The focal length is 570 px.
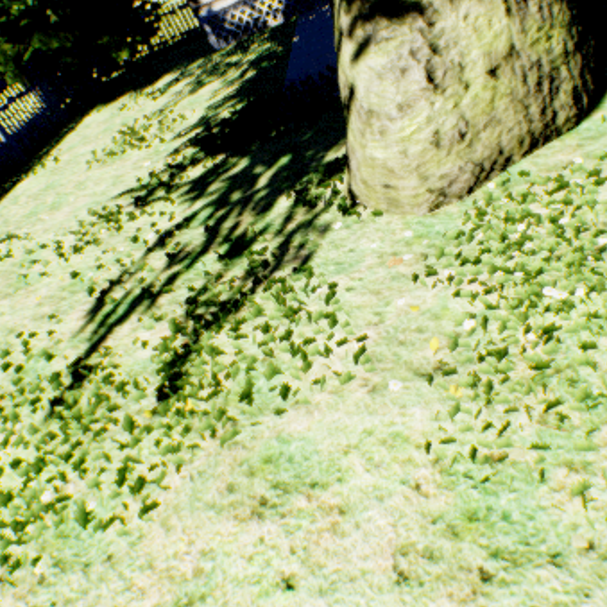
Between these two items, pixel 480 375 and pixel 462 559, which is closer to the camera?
pixel 462 559

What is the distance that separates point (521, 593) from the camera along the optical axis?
2.46 meters

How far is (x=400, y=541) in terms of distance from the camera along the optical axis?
9.41 ft

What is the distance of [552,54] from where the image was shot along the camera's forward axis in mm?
4649

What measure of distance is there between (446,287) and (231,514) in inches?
81.4

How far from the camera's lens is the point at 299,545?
3.10 m

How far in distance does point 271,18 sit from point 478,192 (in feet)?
42.7

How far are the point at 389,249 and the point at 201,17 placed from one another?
13.5m

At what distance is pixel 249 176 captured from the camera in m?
7.40

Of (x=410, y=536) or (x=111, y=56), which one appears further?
(x=111, y=56)

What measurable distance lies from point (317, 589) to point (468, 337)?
1698mm

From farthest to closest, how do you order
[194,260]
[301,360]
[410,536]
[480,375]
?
[194,260] > [301,360] > [480,375] > [410,536]

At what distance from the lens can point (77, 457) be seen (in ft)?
14.3

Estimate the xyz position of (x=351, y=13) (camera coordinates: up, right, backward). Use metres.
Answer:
(2.54, 0.43, -4.75)

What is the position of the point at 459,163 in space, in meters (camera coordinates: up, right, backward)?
(1.20, 1.33, -4.68)

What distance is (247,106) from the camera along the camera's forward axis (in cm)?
993

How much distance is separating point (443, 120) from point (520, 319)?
6.48 ft

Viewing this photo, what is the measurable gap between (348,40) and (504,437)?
3620mm

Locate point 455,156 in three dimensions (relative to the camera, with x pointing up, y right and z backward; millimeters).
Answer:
(1258, 1293, -4658)

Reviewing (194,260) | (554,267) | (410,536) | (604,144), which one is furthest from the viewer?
(194,260)

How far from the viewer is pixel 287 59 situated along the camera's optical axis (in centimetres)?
1170

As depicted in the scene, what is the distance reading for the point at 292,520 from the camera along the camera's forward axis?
10.6ft

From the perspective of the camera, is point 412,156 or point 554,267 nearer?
point 554,267
